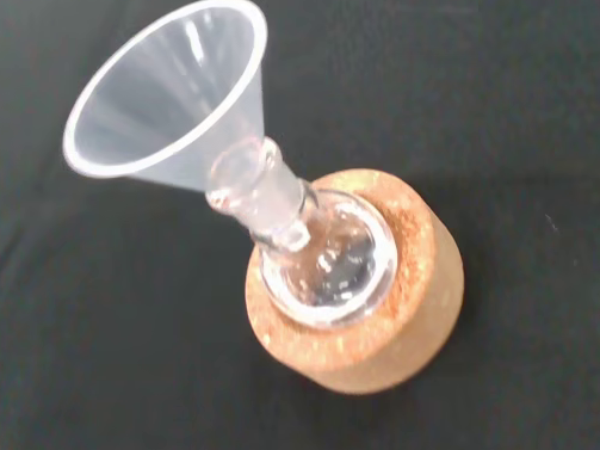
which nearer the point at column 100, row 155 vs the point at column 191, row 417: point at column 100, row 155
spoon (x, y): not found
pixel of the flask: column 323, row 262
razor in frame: no
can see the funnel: yes
